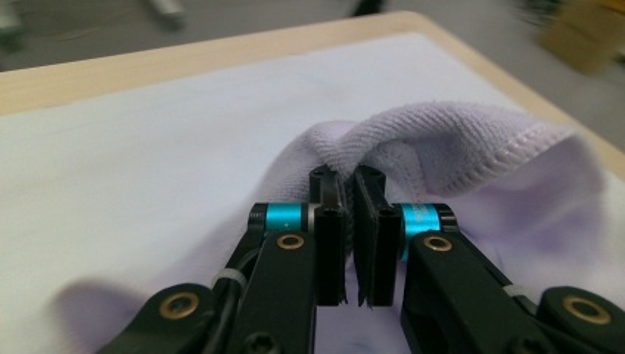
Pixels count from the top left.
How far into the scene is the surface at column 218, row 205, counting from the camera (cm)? 19.4 centimeters, roughly.
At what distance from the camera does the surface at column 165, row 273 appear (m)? That's 0.162 meters.
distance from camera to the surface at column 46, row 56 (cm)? Maybe 112.9 centimeters.
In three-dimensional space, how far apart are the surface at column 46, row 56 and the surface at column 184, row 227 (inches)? Estimated: 53.9 inches.
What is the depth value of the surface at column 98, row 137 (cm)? It's about 20.4 centimeters away.
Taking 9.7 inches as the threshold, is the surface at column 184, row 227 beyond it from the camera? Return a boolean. False
